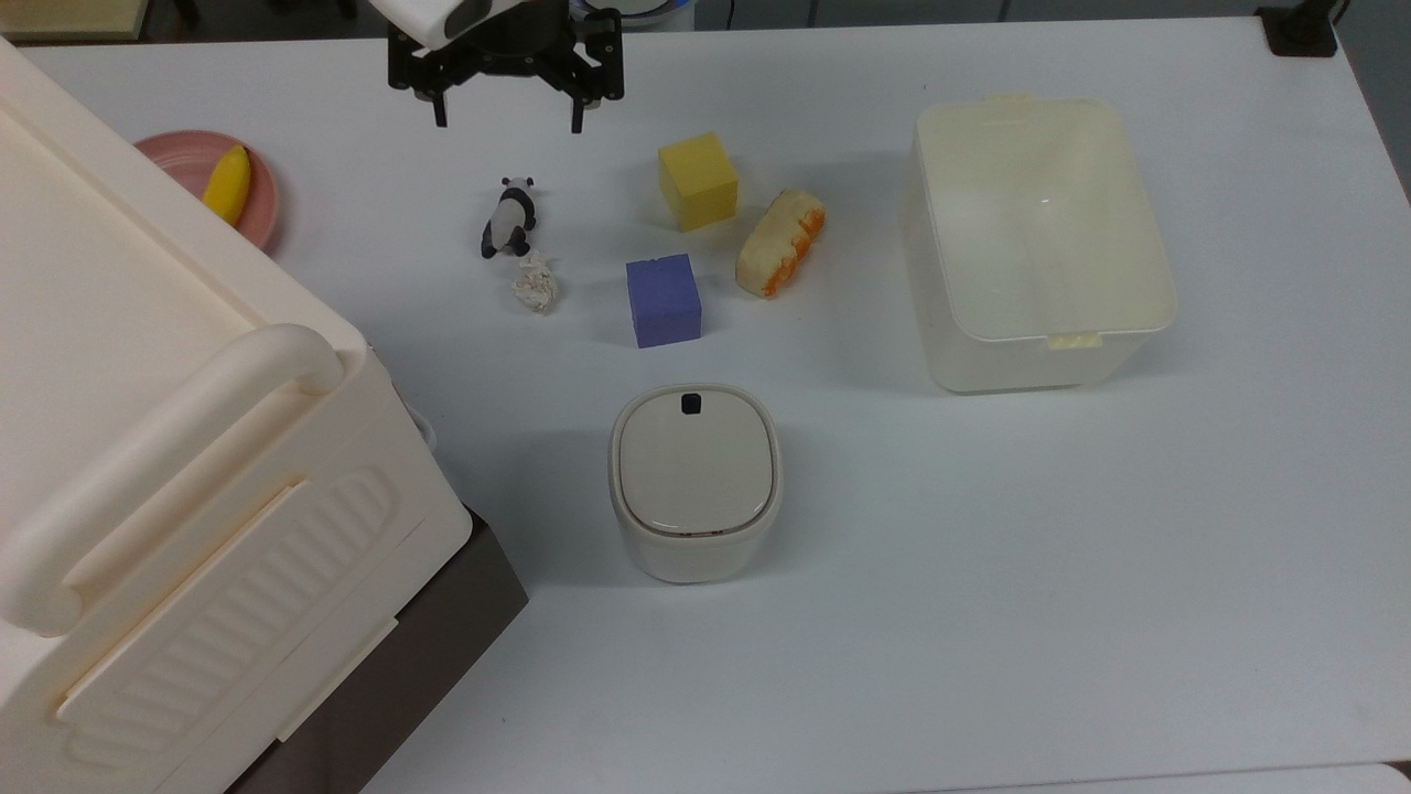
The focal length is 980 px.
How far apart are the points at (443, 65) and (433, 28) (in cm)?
13.6
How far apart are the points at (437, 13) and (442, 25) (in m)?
0.011
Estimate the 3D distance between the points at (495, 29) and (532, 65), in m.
0.058
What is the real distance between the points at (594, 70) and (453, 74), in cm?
9.4
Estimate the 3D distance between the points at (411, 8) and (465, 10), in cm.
3.0
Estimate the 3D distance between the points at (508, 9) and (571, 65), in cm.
10.5
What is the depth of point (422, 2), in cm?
48.6
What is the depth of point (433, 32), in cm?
49.9
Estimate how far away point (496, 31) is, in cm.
56.1
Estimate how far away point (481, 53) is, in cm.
60.3
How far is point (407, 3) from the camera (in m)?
0.487
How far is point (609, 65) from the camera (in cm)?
63.1
